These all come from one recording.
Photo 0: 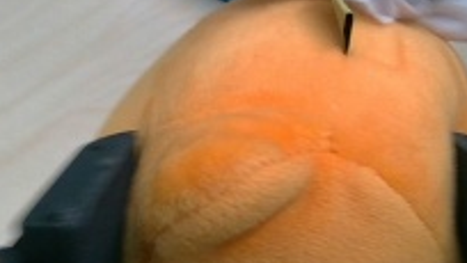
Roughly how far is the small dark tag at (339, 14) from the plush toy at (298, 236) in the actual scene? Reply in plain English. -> Just about 4.6 cm.
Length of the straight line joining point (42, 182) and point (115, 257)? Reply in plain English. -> 14.6 cm
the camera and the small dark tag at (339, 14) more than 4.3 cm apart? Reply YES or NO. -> YES
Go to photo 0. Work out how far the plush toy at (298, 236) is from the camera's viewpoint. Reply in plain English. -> I'd say 7.2 cm.
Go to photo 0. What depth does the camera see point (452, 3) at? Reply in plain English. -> About 10.9 cm.
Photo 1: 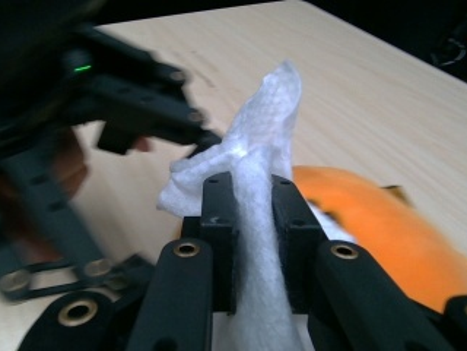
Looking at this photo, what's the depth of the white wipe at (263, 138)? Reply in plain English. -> 12.6 cm, roughly.
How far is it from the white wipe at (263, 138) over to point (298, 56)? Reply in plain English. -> Around 36.3 cm.
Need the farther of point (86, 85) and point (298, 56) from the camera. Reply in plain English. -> The more distant is point (298, 56).
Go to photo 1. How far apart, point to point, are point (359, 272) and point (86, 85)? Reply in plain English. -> Looks like 11.1 cm.
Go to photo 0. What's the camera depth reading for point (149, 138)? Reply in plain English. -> That's 8.7 cm.
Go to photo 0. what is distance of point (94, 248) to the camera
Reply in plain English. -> It's roughly 6.9 cm from the lens.
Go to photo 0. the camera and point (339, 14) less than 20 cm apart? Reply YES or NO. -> YES
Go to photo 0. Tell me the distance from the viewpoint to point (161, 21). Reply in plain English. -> 30.8 cm from the camera.
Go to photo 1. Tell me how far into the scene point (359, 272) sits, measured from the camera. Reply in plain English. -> I'd say 6.4 cm.
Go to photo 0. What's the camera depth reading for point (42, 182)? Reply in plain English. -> Roughly 21.0 cm.
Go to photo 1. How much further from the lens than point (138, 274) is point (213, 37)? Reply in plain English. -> Close to 35.0 cm.
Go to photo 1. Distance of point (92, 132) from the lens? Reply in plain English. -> I'd say 28.2 cm.
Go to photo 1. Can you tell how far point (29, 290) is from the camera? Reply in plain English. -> 8.8 cm or so.
